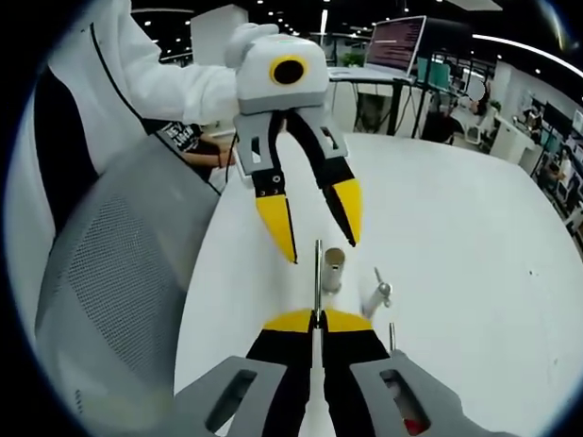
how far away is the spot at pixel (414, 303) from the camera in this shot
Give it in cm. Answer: 18.6 cm
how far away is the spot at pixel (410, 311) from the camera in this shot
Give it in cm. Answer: 18.0 cm
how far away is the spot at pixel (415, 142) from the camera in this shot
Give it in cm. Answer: 46.9 cm
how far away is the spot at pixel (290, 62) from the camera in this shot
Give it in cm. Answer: 10.8 cm
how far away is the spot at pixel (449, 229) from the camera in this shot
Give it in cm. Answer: 25.2 cm
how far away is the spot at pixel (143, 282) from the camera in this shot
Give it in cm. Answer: 18.5 cm
